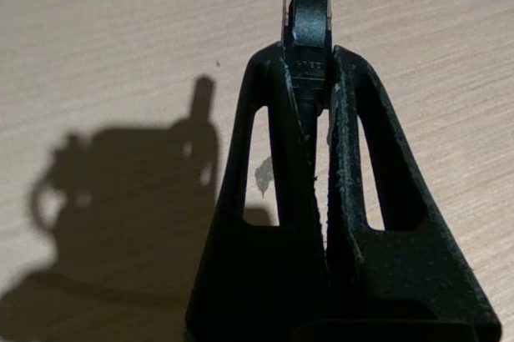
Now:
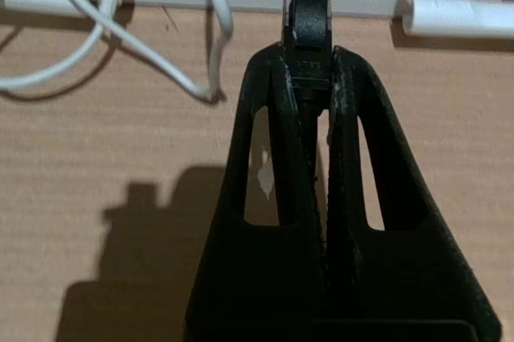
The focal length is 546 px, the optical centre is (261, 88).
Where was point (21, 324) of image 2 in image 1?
out of view
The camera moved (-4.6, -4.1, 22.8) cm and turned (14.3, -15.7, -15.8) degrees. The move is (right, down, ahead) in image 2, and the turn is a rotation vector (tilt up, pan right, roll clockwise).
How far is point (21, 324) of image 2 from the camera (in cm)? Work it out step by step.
Same point in image 1: out of view, so can't triangulate
Estimated depth ≈ 14.4 cm
